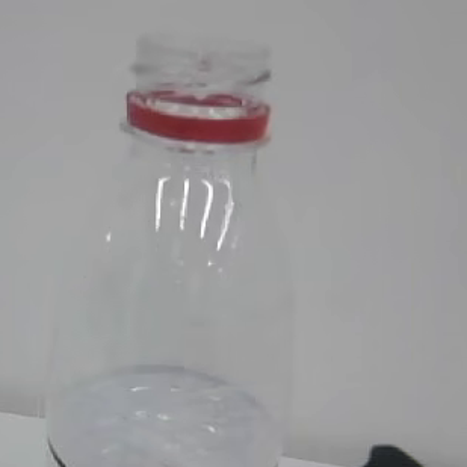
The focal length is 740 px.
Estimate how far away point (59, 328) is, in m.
0.407
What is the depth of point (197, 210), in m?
0.363
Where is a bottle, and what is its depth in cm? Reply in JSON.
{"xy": [168, 392], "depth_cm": 17.6}
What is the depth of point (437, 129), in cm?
33.1
